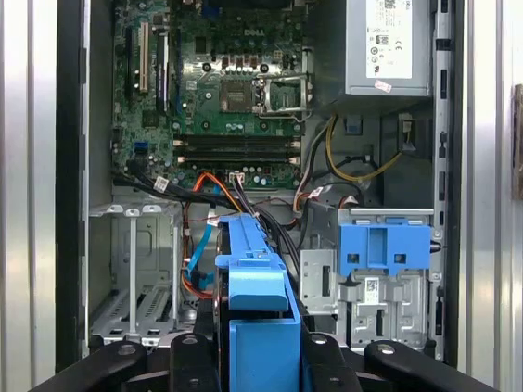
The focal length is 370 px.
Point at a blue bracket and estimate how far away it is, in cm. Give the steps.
Pixel: (394, 246)
Endpoints: (339, 246), (429, 246)
Size in the image = 429 − 339 = 90 px
Physical size ≈ 8.1 cm
Depth = focal length × physical size / size in the image = 370 × 8.1 / 90 = 33.3 cm
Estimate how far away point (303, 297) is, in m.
0.333
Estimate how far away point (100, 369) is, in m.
0.096
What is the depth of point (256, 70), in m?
0.475
